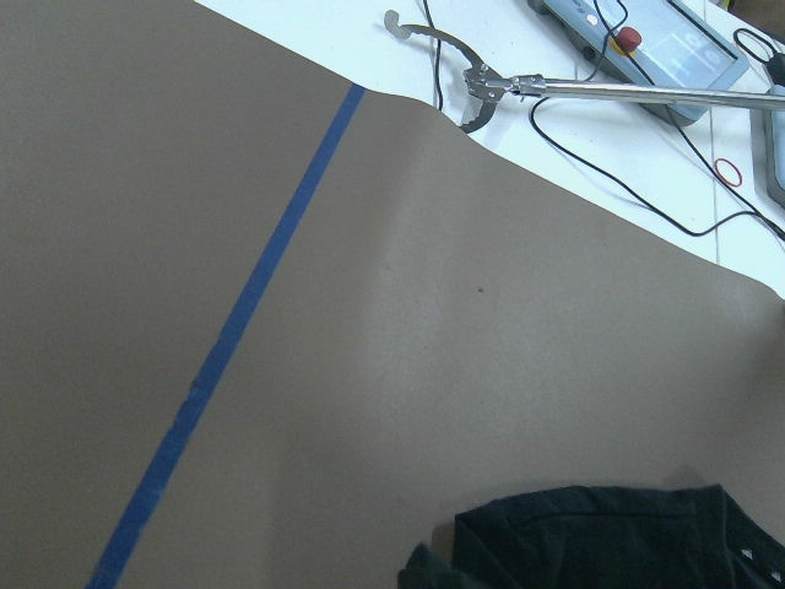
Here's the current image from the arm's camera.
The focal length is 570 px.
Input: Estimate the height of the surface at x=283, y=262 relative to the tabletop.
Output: About 0 mm
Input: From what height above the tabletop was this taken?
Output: About 270 mm
